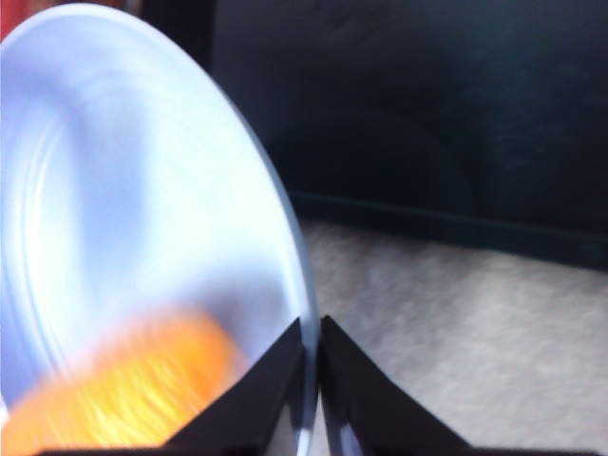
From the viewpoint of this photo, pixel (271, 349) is 9.8 cm away.
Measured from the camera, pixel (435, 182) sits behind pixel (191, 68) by 6.0 cm.
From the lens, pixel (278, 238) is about 9.8 cm away.
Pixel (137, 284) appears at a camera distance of 16.3 cm.
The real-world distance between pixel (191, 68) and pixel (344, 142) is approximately 9.5 cm.
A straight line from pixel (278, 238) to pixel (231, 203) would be 4.0 cm long.
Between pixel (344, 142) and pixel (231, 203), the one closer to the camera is pixel (231, 203).
